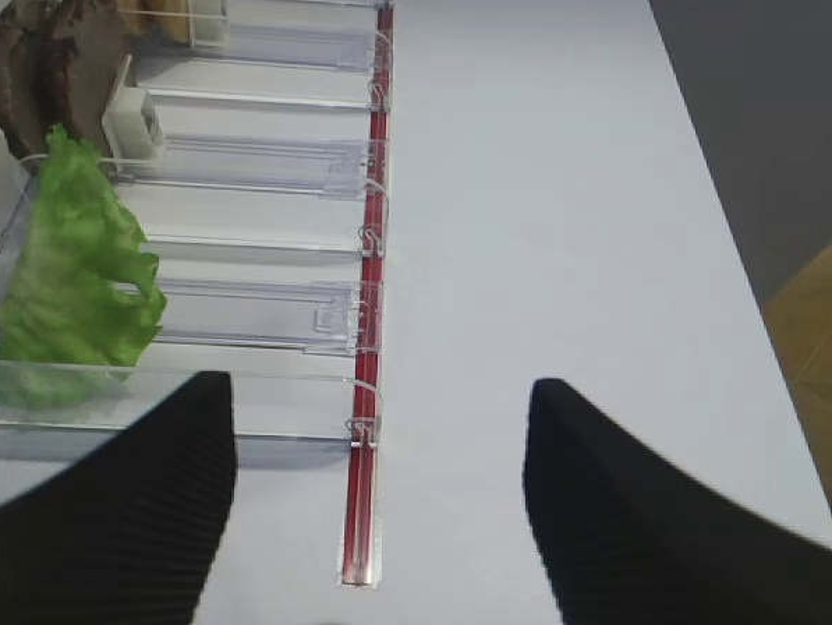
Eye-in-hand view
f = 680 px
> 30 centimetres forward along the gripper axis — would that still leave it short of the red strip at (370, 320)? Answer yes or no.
no
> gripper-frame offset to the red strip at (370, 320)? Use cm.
Shift 0.8 centimetres to the left, 7.9 centimetres down and 19.8 centimetres forward.
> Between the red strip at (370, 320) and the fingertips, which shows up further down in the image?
In the image, the fingertips appear further down.
